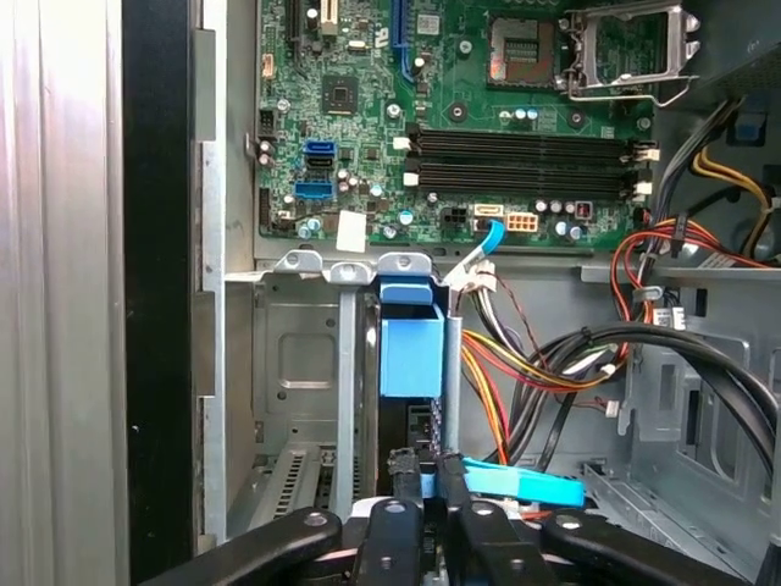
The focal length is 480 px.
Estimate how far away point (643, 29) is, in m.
0.293
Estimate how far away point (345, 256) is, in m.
0.296
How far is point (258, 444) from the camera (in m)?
0.311
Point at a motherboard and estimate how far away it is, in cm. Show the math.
Location: (421, 116)
Opposite edges: (258, 120), (652, 126)
Size in the image = sqrt((652 - 258)^2 + (126 - 120)^2) = 394 px
Real size ≈ 24.2 cm
Depth = focal length * real size / size in the image = 480 * 24.2 / 394 = 29.5 cm
